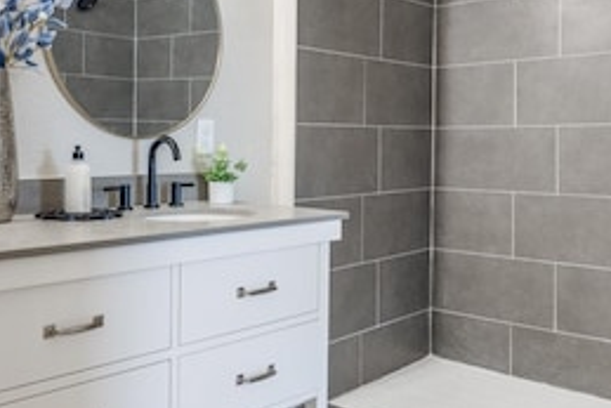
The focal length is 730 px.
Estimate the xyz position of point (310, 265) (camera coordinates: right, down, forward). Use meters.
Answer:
(0.01, 0.17, 2.08)

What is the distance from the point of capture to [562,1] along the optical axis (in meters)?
2.97

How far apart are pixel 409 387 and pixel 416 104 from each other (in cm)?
119

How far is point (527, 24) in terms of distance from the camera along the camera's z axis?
307 cm

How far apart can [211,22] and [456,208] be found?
4.81 ft

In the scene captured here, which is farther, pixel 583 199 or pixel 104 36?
pixel 583 199

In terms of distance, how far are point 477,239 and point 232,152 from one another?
1.28m

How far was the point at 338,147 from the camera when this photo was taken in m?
2.82

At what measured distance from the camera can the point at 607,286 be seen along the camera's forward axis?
9.72 ft

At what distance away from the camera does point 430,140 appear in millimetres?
3359

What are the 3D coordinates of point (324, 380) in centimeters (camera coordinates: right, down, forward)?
(5, 51, 219)

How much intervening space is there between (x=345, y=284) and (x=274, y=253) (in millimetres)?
976

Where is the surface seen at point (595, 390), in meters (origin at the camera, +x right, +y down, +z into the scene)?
(1.11, 0.71, 3.01)

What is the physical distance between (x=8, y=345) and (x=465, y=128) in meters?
2.36

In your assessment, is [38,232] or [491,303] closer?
[38,232]

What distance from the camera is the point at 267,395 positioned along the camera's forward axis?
1969 mm

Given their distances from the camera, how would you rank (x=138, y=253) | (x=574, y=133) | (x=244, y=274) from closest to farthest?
(x=138, y=253)
(x=244, y=274)
(x=574, y=133)

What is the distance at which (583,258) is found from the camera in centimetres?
301

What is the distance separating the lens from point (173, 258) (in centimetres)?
166

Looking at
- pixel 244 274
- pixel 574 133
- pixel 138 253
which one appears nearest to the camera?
pixel 138 253

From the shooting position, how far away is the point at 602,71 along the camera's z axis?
9.53 feet

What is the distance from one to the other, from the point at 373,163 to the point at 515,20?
2.83 feet

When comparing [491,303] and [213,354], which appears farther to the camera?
[491,303]
